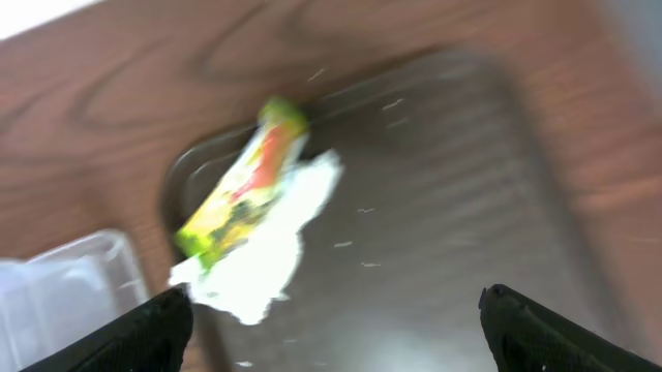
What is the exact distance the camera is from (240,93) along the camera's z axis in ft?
0.95

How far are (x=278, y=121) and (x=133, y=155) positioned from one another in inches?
5.37

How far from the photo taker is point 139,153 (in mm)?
288

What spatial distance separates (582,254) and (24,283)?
44.4 cm

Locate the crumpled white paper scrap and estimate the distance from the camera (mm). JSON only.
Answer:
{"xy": [271, 248], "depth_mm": 245}

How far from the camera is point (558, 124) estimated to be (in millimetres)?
271

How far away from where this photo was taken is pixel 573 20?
0.925 feet

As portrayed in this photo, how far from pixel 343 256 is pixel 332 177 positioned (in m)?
0.06

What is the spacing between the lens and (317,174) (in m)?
0.26

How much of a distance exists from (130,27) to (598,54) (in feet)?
1.34

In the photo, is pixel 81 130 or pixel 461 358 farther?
pixel 81 130

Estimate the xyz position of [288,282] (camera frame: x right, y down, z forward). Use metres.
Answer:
(-0.036, 0.075, 0.262)

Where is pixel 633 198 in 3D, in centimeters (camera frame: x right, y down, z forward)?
(23.4, 1.0, 26.0)

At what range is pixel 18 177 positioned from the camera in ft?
0.96

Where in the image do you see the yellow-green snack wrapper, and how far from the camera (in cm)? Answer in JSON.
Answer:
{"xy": [247, 188], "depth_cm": 25.6}

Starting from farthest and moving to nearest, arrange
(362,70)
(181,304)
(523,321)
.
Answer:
1. (362,70)
2. (181,304)
3. (523,321)

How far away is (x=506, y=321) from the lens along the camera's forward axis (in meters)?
0.08

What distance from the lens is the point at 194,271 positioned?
0.24 meters

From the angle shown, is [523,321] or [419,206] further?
[419,206]
